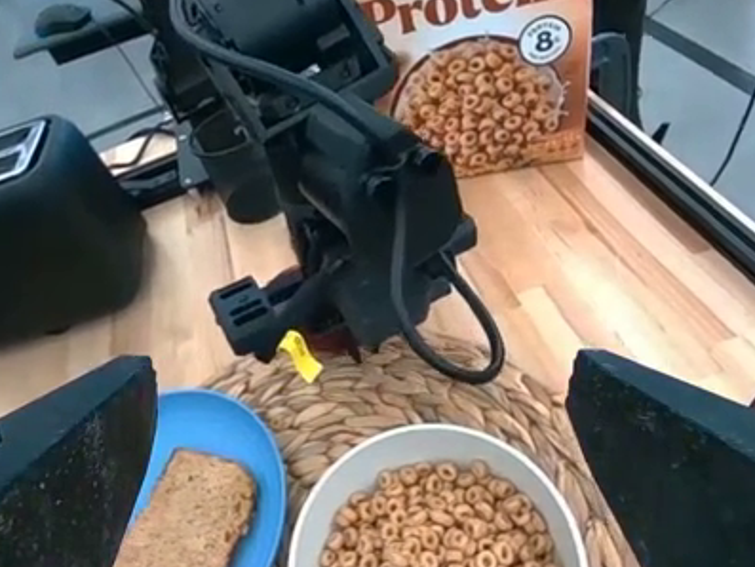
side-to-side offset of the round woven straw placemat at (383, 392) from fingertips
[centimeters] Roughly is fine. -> From here, 4 cm to the right.
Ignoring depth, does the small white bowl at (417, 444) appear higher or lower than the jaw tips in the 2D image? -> The small white bowl at (417, 444) is lower in the 2D image.
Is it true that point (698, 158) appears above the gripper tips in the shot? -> Yes.
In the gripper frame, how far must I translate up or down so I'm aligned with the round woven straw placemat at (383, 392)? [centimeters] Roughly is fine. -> It's 21 cm down in the gripper's frame.
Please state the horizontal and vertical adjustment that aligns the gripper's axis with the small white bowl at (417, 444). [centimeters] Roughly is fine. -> You'd move 5 cm to the right and 18 cm down.
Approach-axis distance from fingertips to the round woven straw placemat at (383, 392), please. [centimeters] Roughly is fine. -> Looks like 31 cm.
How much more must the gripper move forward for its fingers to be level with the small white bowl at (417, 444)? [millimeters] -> That'd be 215 mm.
